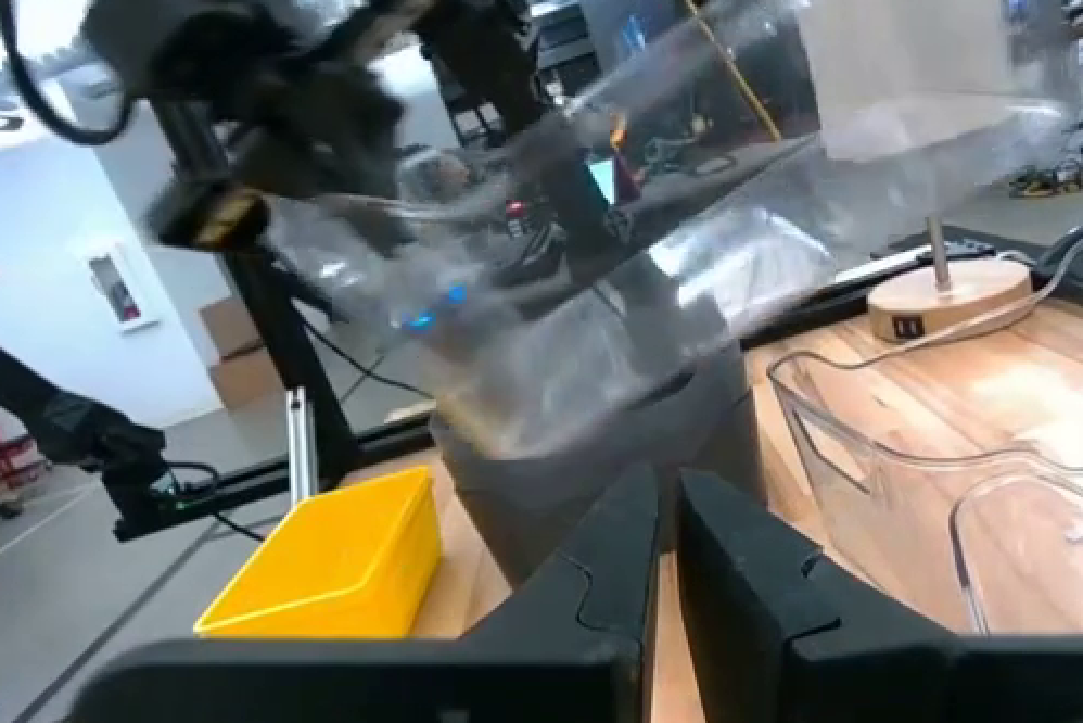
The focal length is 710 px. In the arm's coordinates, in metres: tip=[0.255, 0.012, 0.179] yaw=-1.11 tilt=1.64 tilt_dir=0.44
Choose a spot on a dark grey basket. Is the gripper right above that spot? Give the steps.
Dark grey basket: pixel (610, 444)
Going straight down, the gripper lands: below the picture
Offset right in the picture ≈ -0.041 m
Offset up in the picture ≈ 0.288 m
Picture right, in the arm's axes = (cos(yaw), sin(yaw)) = (cos(-1.11), sin(-1.11)) = (0.445, -0.896)
Picture up, in the arm's axes = (-sin(yaw), cos(yaw)) = (0.896, 0.445)
Move = offset right · picture right + offset up · picture up = -0.041 · (0.445, -0.896) + 0.288 · (0.896, 0.445) = (0.240, 0.165) m
Target = tip + move = (0.255, 0.012) + (0.240, 0.165) = (0.495, 0.177) m
Length of the move = √(0.240² + 0.165²) = 0.291 m
Lined up (within 0.02 m)? 0.291 ≥ 0.02, so no
